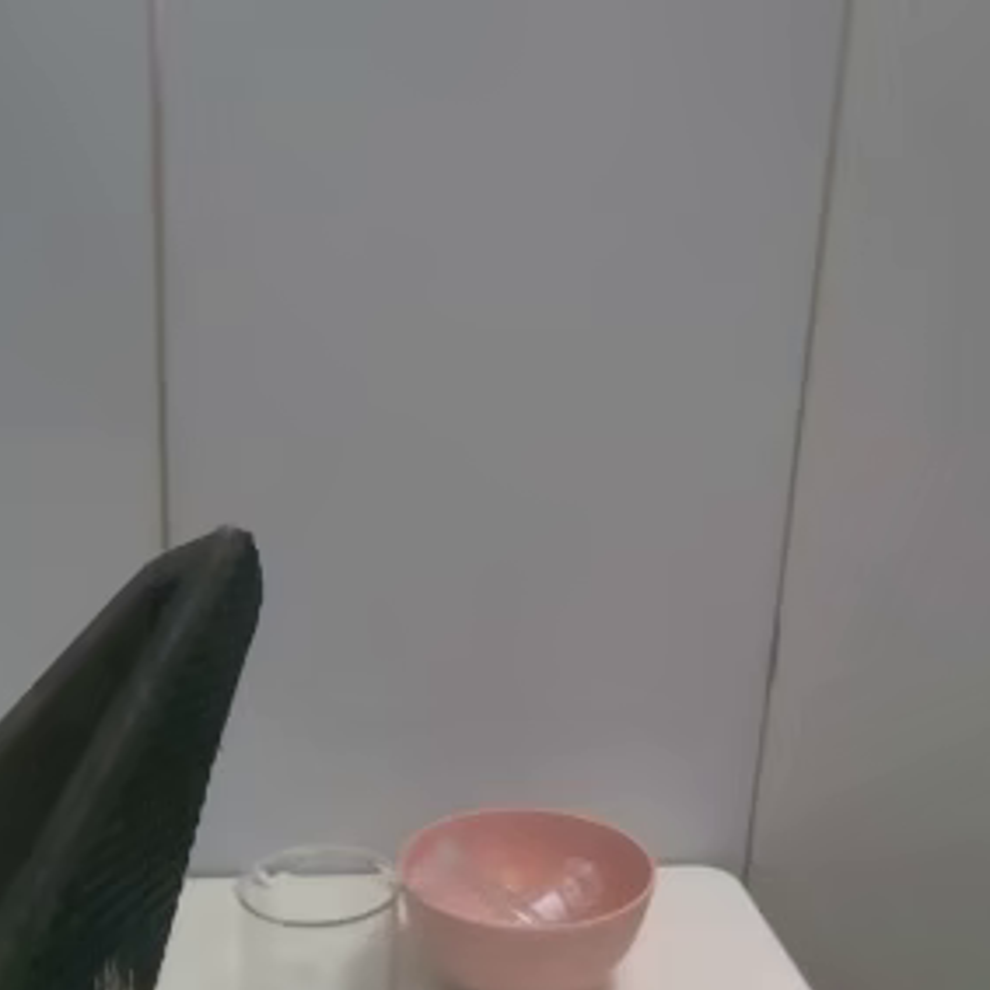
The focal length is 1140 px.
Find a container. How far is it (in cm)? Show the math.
Pixel: (316, 988)
Opposite edges: (243, 979), (393, 979)
Size in the image = 393 - 243 = 150 px
Actual size ~ 7.0 cm
Distance from the camera = focal length * actual size / size in the image = 1140 * 7.0 / 150 = 53.2 cm
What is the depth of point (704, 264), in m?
0.711
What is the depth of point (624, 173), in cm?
68.6
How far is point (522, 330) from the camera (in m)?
0.702
